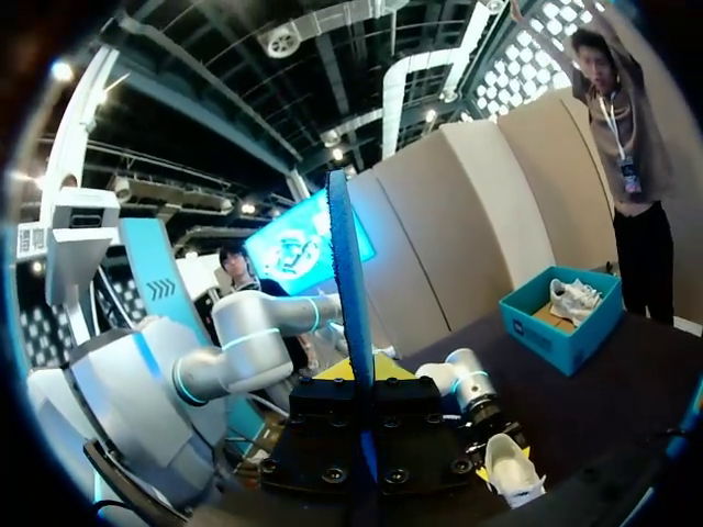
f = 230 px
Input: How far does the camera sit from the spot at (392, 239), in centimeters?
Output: 201.0 cm.
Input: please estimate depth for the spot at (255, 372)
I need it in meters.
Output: 0.346 m.
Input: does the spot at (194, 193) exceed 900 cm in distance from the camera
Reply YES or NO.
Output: NO.
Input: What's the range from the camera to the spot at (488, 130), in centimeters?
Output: 159.9 cm.
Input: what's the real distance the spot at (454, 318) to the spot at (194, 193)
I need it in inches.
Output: 222.8 in.
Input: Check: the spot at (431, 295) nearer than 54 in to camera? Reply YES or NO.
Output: NO.
